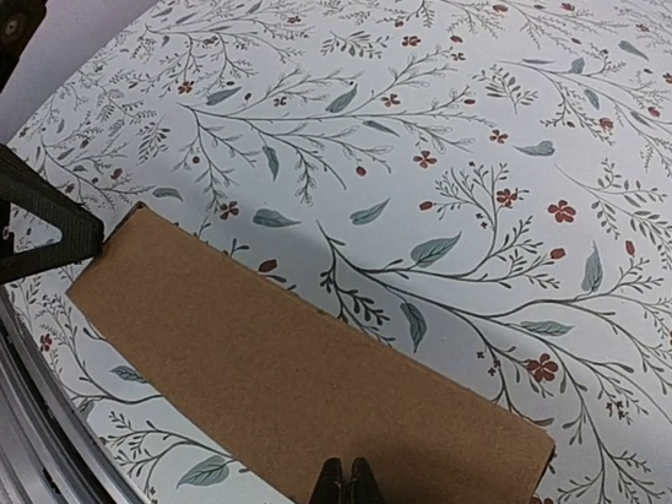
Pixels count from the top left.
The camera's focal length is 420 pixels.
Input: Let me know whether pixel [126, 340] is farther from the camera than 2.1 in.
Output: yep
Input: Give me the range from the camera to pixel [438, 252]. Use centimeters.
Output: From the lens, pixel [438, 252] is about 23.0 cm away.
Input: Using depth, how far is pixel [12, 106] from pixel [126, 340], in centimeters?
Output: Taking depth into account, pixel [12, 106] and pixel [126, 340] are 50.6 cm apart.
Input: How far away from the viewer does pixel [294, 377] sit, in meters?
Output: Pixel [294, 377] is at a depth of 0.116 m.
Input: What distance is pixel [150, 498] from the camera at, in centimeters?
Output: Pixel [150, 498] has a depth from the camera of 19.1 cm.
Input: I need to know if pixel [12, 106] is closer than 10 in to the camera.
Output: nope
